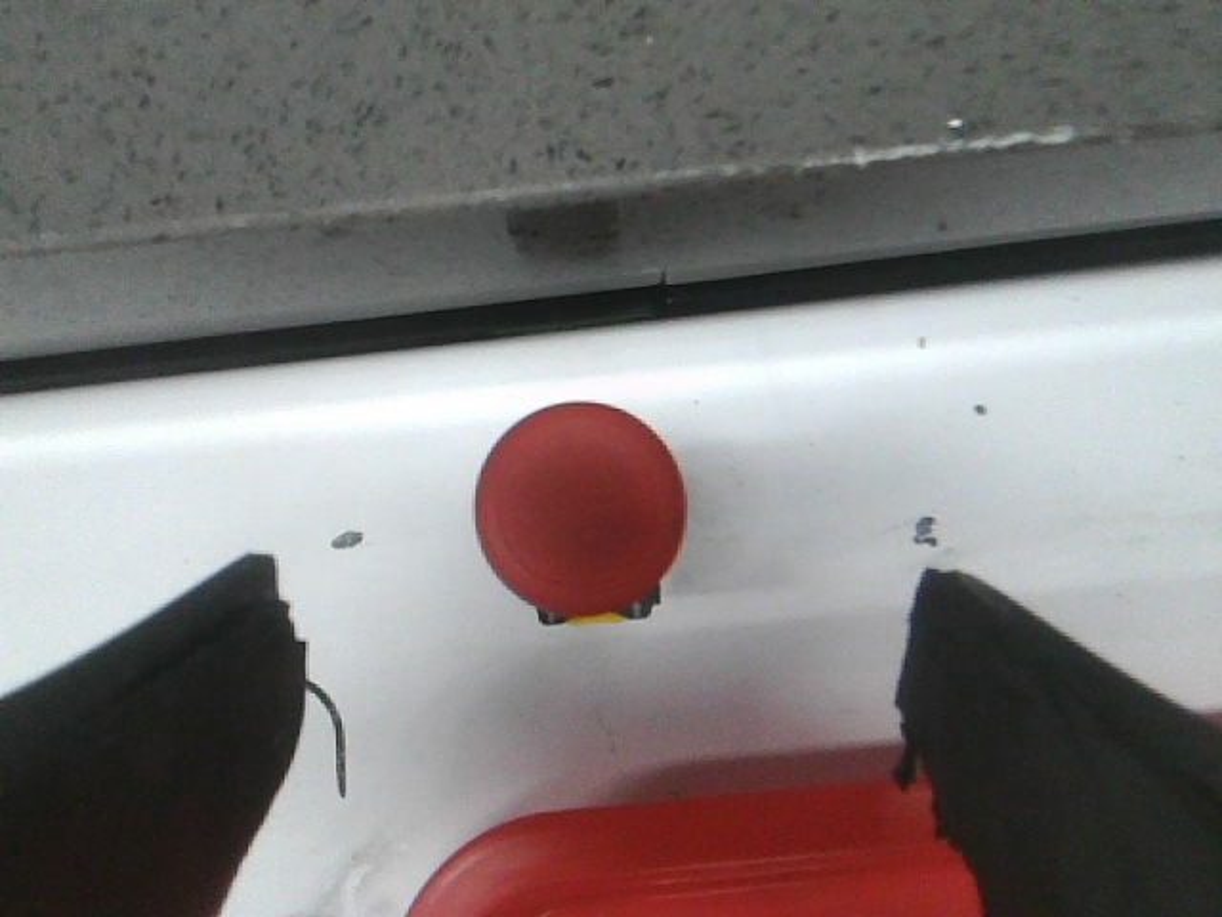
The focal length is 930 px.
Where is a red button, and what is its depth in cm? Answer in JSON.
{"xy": [579, 495], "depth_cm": 16.7}
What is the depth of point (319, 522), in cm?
24.4
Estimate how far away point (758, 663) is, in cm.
22.6
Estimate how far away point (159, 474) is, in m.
0.248
